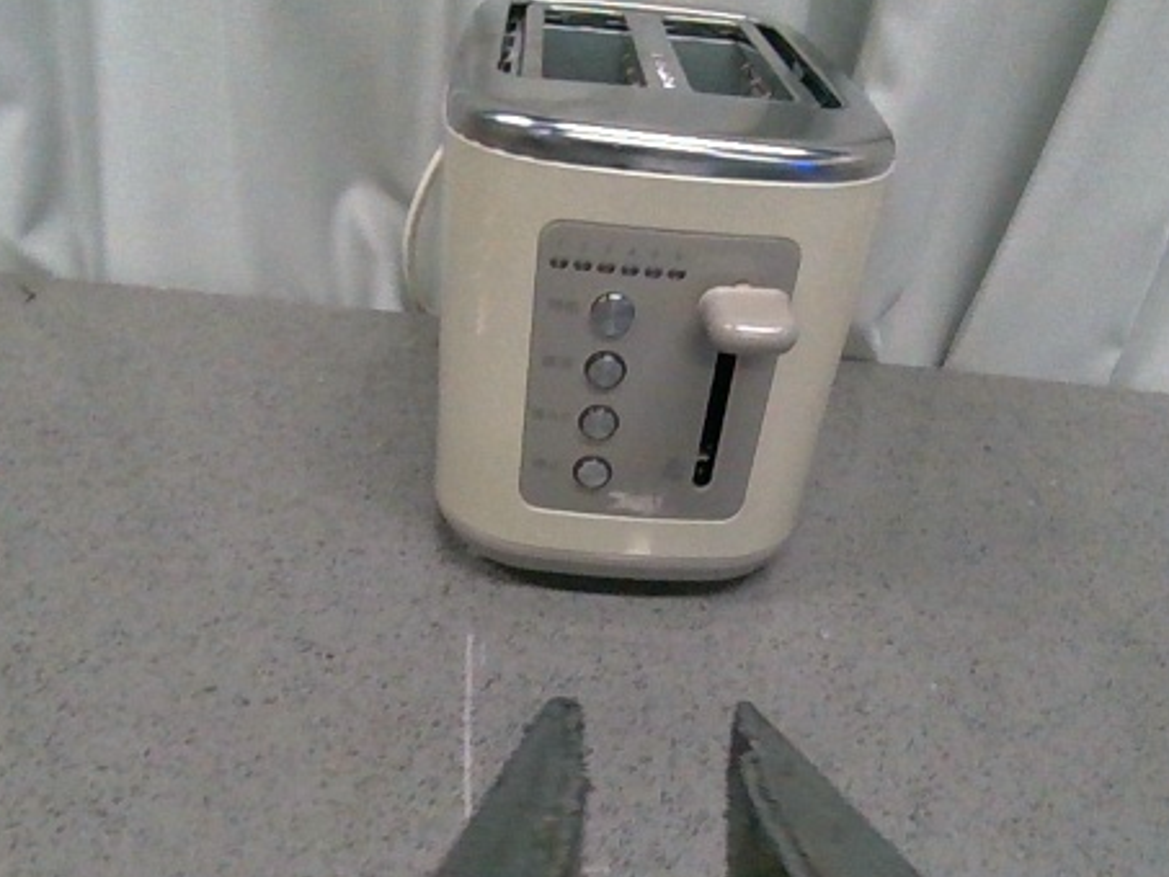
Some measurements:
will need to grip the cream toaster, how wide is it
In cm, please.
14.2 cm
So how far away from us is the cream toaster in this picture in cm?
32.2 cm
